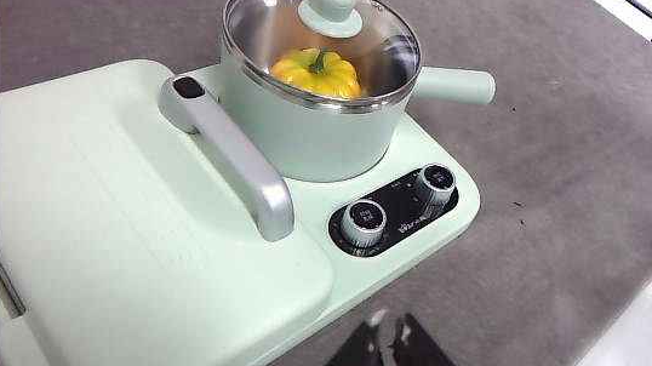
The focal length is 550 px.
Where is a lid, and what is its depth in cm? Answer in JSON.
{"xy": [285, 19], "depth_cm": 42.7}
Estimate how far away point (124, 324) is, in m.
0.31
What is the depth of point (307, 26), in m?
0.41
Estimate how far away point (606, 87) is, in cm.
78.3
